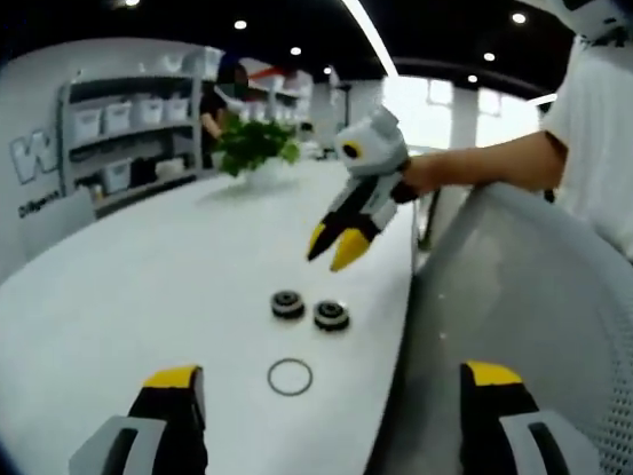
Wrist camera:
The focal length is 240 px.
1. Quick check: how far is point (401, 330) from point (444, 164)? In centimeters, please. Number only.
23.2
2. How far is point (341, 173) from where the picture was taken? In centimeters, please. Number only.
129.2
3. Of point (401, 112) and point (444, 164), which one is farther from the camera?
point (401, 112)
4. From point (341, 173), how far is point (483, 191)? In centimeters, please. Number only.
105.3
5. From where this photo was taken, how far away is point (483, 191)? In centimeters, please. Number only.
28.3
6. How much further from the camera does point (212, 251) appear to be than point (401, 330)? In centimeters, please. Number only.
19.4
